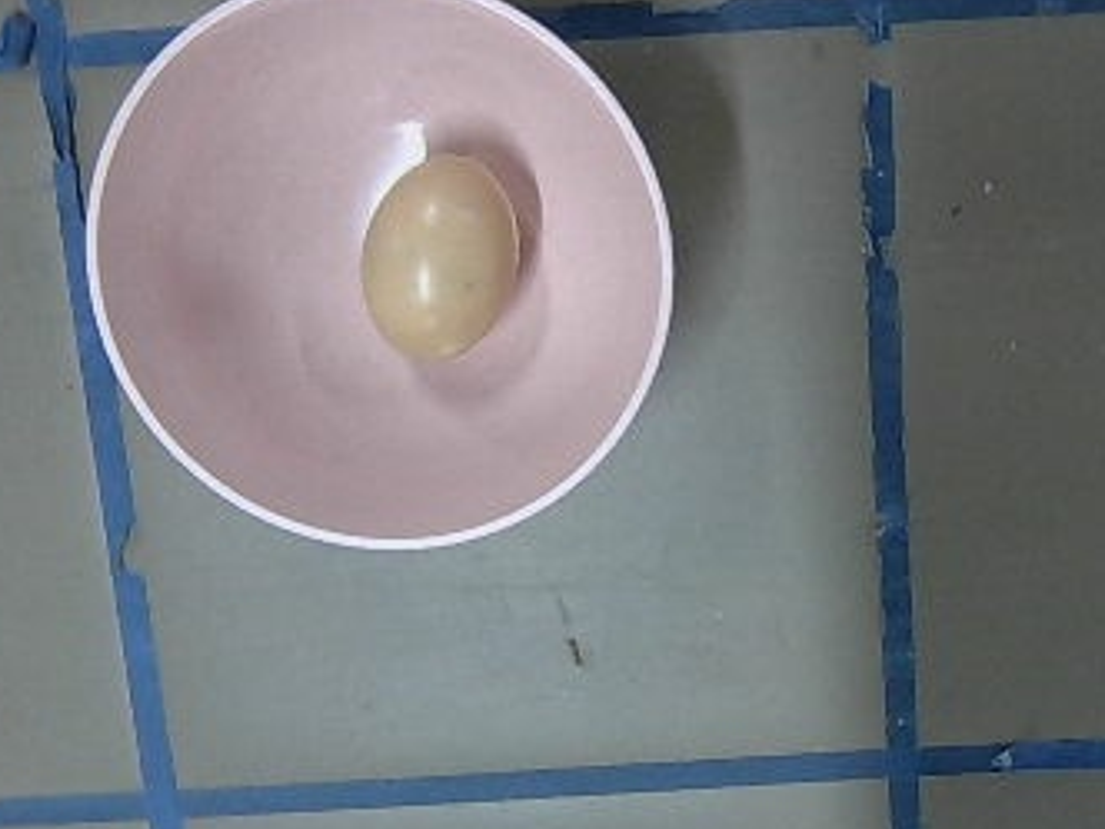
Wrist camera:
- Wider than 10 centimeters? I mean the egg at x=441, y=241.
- no
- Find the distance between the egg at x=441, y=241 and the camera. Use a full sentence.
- From where the picture was taken, the egg at x=441, y=241 is about 0.419 meters away.
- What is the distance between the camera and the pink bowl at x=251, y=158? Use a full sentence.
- In this image, the depth of the pink bowl at x=251, y=158 is roughly 0.427 meters.
